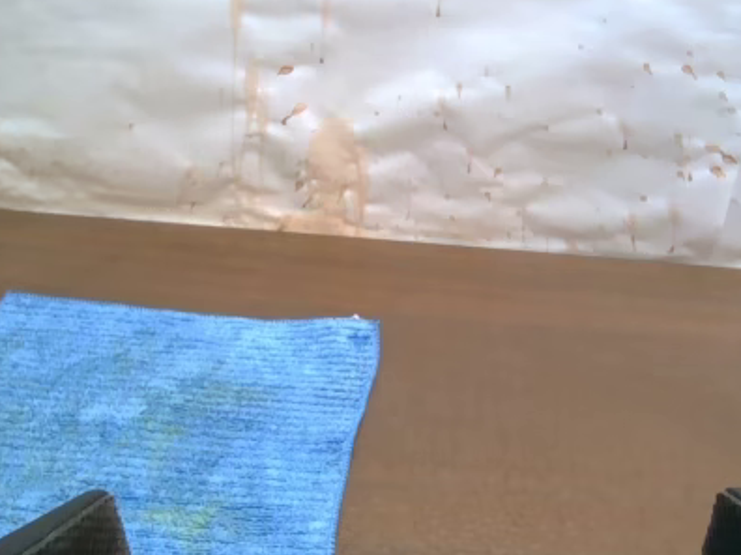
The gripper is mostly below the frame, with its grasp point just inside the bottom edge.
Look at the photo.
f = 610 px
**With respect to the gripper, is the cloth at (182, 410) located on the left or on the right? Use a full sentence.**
Horizontally, the cloth is offset from the gripper to the left.

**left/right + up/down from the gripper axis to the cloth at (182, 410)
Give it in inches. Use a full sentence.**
To line the gripper up with the cloth at (182, 410) in its own frame, it should move 5.9 inches to the left and 5.9 inches down.

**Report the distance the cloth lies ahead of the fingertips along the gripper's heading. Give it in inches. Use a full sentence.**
The gripper's remaining advance to be level with the cloth is 8.9 inches.

